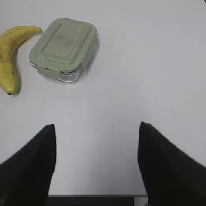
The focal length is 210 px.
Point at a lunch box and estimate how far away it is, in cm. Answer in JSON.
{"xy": [64, 48], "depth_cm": 40.1}
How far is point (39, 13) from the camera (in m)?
0.558
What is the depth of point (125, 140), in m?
0.355
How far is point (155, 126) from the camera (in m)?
0.368
